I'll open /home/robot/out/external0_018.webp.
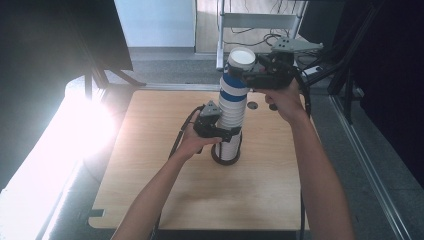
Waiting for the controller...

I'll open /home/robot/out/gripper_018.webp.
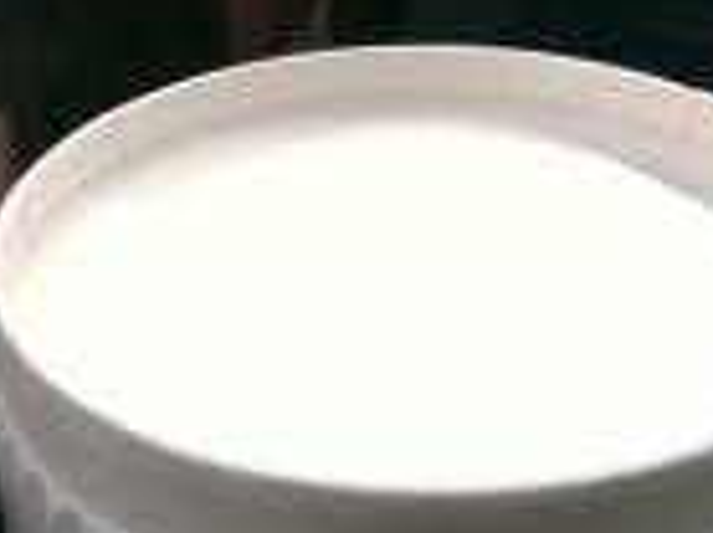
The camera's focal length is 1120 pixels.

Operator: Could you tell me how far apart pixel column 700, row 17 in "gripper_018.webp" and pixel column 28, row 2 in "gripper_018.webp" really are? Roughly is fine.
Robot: Roughly 0.8 metres.
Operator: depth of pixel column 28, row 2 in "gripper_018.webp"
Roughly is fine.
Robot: Close to 1.2 metres.
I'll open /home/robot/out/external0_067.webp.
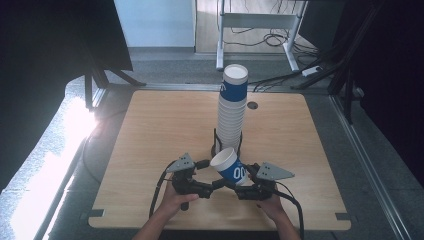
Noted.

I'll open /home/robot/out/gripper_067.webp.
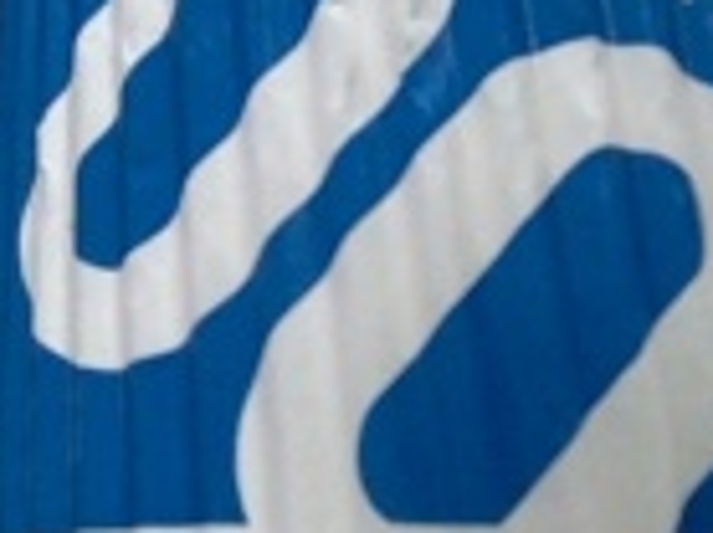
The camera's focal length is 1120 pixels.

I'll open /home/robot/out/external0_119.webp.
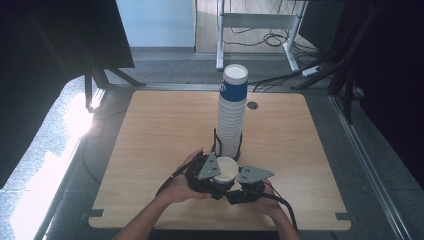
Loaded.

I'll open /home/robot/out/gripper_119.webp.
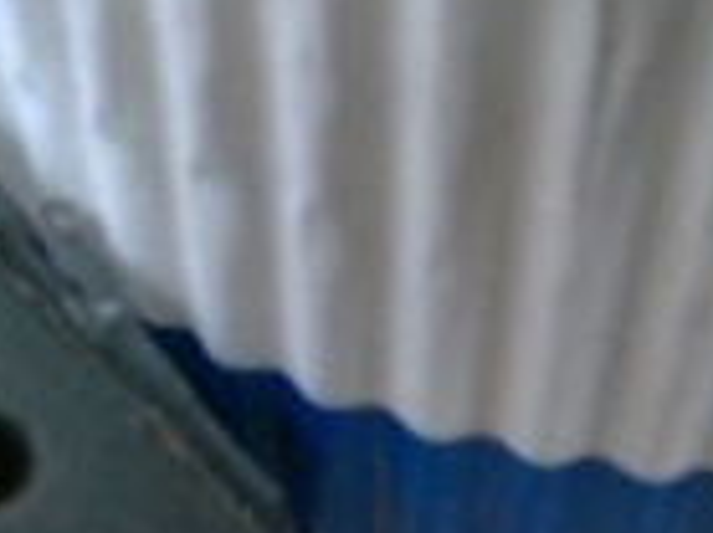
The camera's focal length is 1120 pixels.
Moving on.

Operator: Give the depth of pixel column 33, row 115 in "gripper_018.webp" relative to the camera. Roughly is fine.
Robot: Around 1.2 metres.
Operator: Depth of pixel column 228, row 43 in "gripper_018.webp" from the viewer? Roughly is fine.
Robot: Looks like 1.3 metres.
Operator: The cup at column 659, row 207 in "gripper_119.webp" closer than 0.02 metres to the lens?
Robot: Nope
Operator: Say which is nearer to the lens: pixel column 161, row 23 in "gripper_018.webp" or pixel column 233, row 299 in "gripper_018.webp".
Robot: Pixel column 233, row 299 in "gripper_018.webp", I think.
